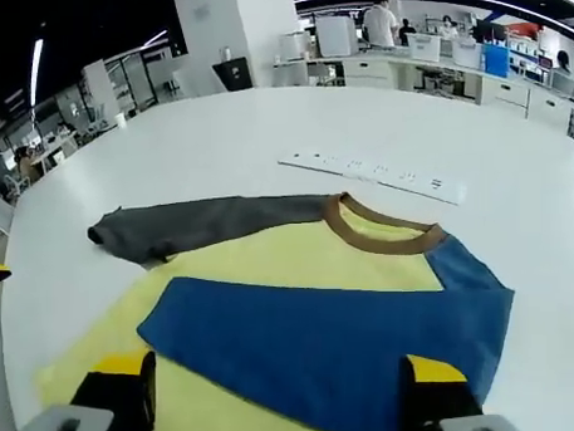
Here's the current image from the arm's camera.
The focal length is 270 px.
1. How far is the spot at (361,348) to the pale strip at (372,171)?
They're about 0.268 m apart.
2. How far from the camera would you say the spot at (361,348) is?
Depth: 0.172 m.
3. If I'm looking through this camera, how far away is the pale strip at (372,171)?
Close to 0.373 m.
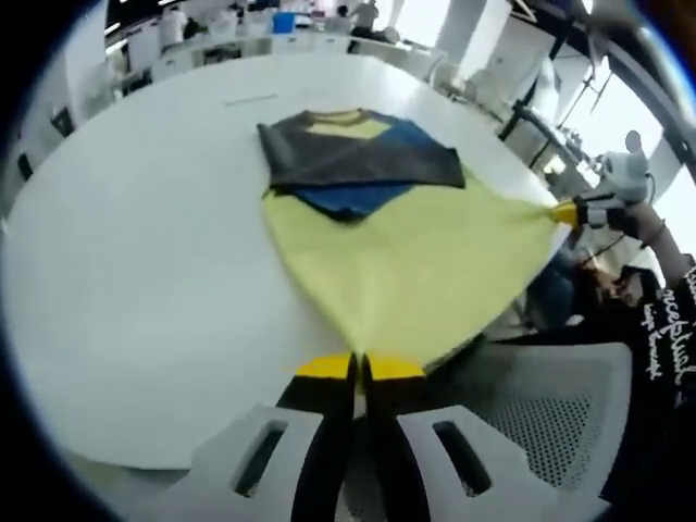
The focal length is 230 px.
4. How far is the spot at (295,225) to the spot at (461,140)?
They're about 0.453 m apart.
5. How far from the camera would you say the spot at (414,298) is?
Depth: 0.208 m.
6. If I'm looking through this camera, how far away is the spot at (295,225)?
Close to 0.238 m.
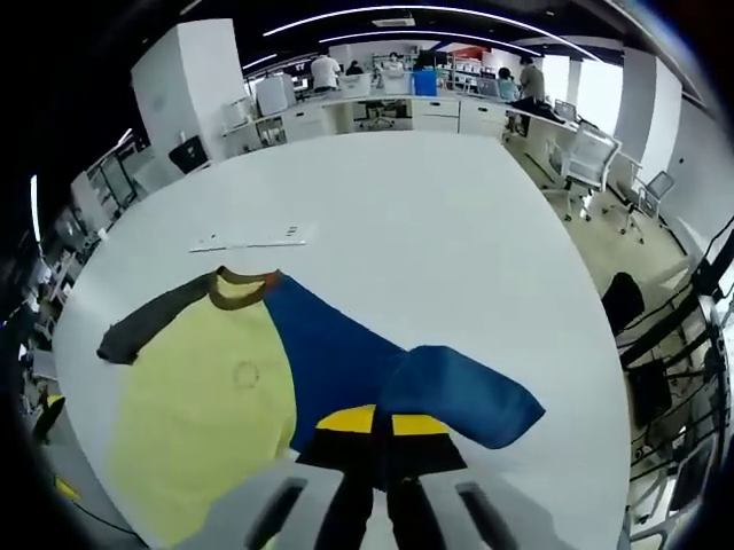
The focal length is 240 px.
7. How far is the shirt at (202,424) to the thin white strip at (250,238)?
They're about 0.313 m apart.
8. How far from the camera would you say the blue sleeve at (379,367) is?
Depth: 0.224 m.
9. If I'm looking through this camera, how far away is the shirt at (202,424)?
Close to 0.189 m.
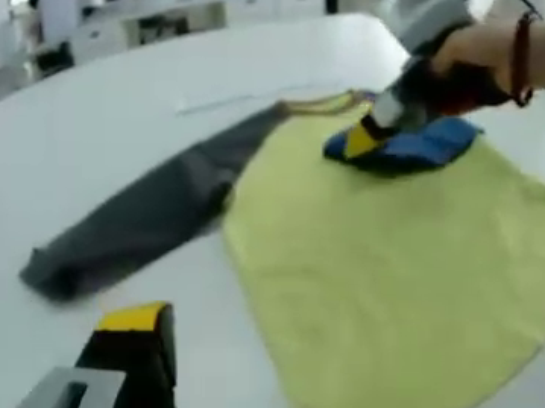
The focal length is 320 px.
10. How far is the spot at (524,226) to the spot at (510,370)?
They're about 0.154 m apart.
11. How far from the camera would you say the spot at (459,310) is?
Depth: 0.198 m.
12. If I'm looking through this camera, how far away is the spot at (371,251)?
Close to 0.252 m.
